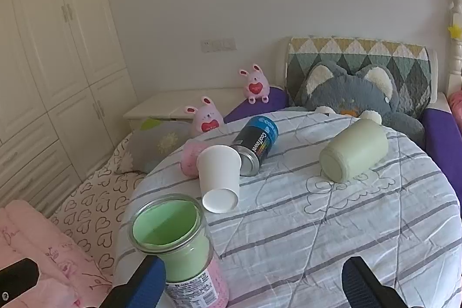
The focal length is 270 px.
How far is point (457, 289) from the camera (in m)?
0.248
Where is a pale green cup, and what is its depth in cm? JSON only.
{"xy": [352, 155], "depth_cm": 37.0}
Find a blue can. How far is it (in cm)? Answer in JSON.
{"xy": [255, 144], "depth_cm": 42.6}
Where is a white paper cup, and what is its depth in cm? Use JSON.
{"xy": [219, 175], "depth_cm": 37.2}
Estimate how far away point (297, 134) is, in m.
0.529
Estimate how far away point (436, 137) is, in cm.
68.7
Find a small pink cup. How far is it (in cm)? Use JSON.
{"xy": [189, 157], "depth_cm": 43.2}
